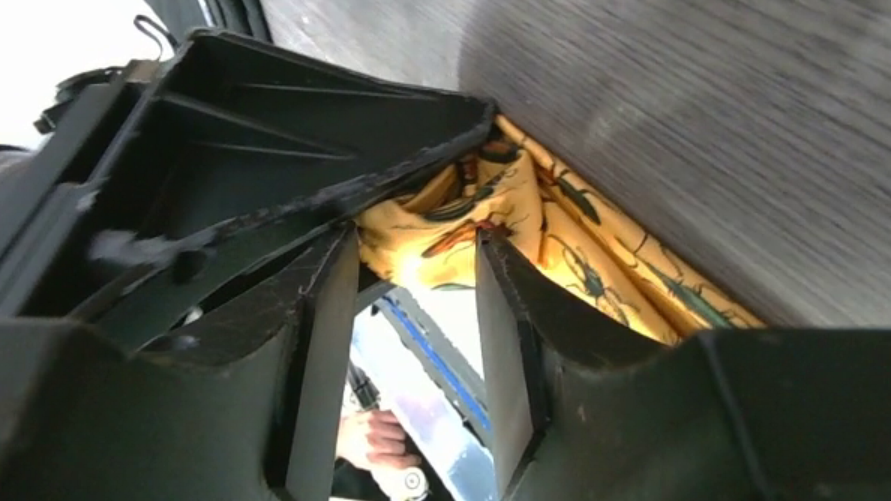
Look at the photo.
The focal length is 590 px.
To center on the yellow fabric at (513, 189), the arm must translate right.
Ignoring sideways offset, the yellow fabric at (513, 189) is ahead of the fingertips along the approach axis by 0.6 centimetres.
